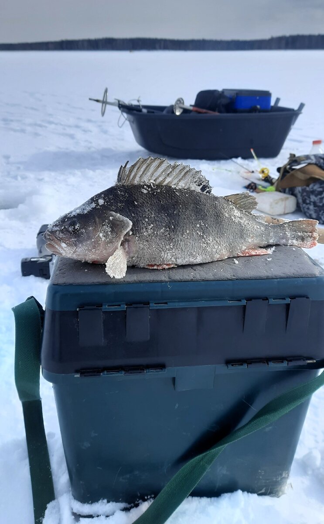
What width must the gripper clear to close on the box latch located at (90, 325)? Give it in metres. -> Just about 0.033 m.
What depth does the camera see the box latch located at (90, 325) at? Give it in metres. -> About 0.843 m.
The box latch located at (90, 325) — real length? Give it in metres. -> It measures roughly 0.055 m.
